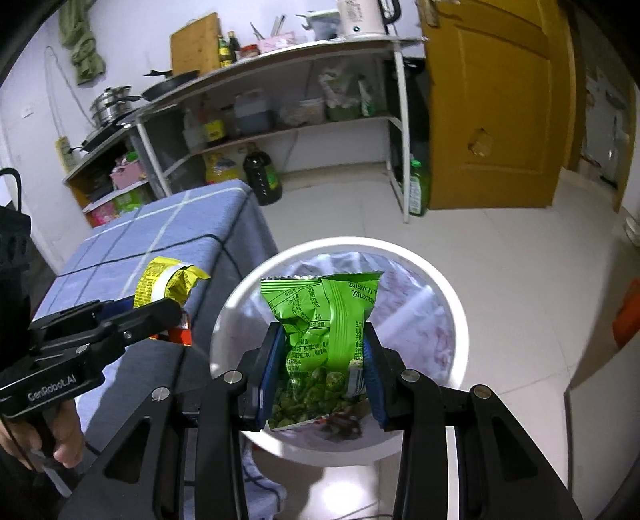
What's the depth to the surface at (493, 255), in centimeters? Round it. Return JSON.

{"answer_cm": 75}

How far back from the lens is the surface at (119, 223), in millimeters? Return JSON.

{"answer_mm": 480}

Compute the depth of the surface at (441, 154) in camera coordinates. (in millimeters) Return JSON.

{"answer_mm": 809}

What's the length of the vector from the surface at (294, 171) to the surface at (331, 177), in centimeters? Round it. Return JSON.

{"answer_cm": 21}

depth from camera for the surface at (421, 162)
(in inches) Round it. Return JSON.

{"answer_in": 35}

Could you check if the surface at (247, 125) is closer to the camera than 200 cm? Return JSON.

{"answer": true}

